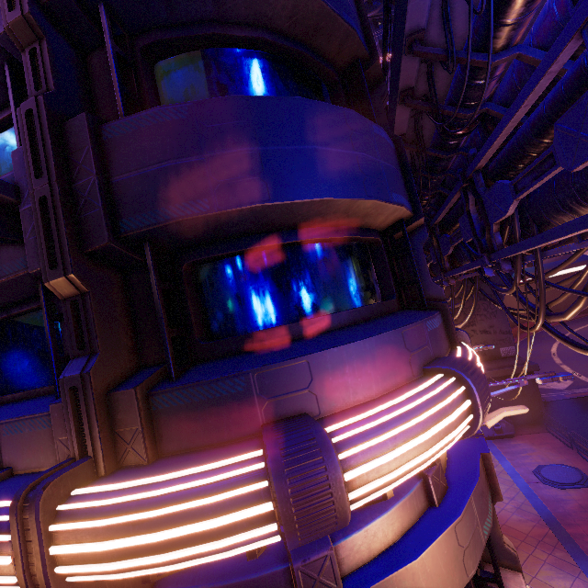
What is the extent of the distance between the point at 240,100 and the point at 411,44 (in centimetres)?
442

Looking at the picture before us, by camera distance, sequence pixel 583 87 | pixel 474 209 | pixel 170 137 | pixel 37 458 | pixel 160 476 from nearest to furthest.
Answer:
pixel 160 476 → pixel 170 137 → pixel 37 458 → pixel 583 87 → pixel 474 209

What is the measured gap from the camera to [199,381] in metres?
2.98

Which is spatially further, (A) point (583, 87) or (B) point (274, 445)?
(A) point (583, 87)

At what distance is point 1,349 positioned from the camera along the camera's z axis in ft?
15.3

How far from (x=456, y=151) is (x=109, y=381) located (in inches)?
390

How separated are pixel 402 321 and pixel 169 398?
2977mm

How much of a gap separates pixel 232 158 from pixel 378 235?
8.82 feet

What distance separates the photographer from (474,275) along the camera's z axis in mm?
10805

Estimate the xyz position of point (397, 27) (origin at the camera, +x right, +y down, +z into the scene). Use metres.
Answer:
(2.01, -5.19, 5.71)

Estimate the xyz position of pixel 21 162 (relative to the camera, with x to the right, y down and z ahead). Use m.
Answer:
(-3.19, -1.54, 3.44)

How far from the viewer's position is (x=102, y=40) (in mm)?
3812

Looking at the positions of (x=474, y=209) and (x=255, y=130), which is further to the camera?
(x=474, y=209)

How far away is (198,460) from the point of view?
2662 mm

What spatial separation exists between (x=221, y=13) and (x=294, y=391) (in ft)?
16.2

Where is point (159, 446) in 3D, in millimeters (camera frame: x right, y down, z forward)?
(-1367, 1554, 2986)

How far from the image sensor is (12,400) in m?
4.32

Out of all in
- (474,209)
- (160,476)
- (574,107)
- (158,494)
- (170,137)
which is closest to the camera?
(158,494)

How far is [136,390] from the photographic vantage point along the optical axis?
2.93 m

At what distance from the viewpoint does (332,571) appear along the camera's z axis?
2.97 m

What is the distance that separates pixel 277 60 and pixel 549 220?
18.6 ft

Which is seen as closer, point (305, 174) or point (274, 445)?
point (274, 445)

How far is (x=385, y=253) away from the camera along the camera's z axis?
4.98 m
